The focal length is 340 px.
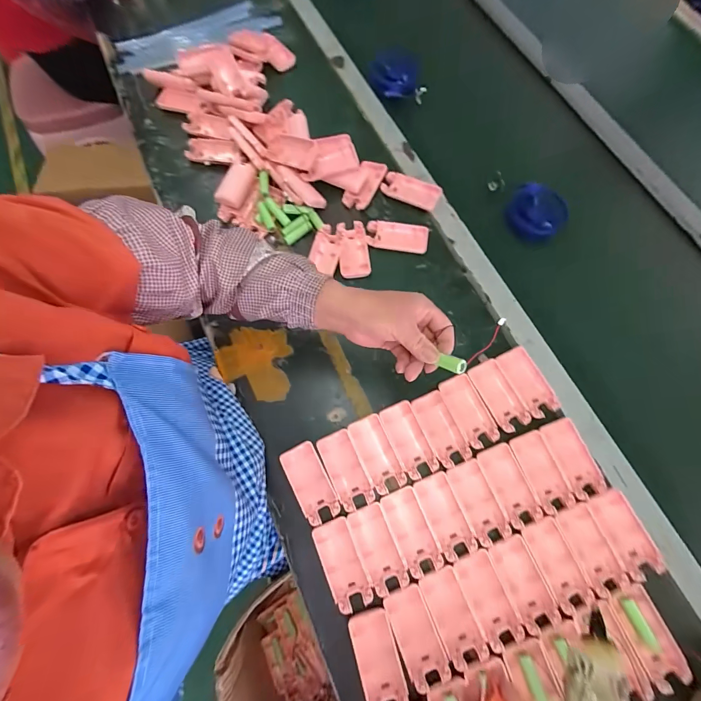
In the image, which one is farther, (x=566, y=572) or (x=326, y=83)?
(x=326, y=83)

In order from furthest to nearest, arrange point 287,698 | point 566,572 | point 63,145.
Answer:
point 63,145, point 287,698, point 566,572

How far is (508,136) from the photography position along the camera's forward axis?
0.792 m

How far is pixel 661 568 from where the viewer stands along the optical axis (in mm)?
390

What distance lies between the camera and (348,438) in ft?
1.436

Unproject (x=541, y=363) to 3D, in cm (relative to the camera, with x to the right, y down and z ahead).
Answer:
(27.5, 1.8, 48.5)

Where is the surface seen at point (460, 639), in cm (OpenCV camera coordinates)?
(12.5, 33.0, 38.4)

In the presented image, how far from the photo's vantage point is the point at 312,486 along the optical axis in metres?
0.432

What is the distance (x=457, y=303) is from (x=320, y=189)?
297 millimetres

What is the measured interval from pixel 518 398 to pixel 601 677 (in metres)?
0.275

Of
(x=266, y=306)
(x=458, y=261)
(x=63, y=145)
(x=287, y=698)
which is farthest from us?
(x=63, y=145)

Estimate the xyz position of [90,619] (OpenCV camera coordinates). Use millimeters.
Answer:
(-137, 142, 177)

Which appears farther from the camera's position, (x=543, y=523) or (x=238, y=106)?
(x=238, y=106)

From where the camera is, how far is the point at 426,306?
0.338 m

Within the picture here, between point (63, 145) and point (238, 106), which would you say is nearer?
point (238, 106)

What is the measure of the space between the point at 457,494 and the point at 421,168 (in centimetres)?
53.8

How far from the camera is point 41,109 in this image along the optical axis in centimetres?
98.4

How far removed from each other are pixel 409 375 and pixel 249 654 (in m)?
0.673

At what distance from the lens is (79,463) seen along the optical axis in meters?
0.183

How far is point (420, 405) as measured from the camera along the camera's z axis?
1.474 ft

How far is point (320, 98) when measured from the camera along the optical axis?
67.1 centimetres

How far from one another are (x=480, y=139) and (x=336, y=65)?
35.7 centimetres

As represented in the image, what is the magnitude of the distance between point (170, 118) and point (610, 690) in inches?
37.20
